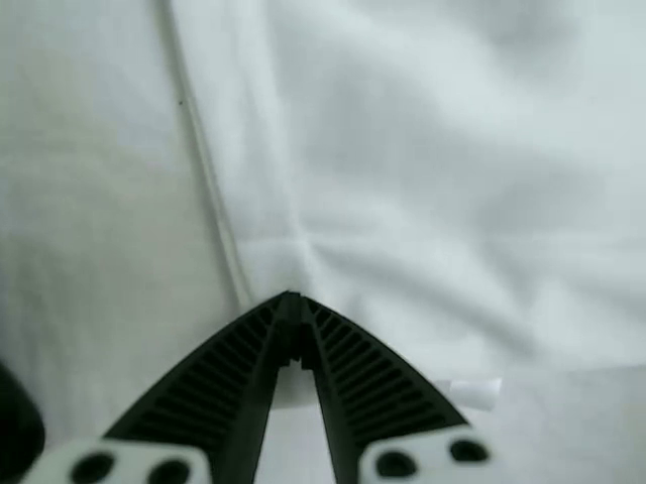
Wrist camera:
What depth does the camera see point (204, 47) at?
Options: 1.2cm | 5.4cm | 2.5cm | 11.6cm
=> 11.6cm
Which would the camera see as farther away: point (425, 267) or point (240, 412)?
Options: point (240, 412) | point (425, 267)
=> point (425, 267)
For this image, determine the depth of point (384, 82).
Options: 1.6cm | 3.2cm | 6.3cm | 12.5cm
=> 12.5cm
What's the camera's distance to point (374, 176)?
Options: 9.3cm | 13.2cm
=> 13.2cm
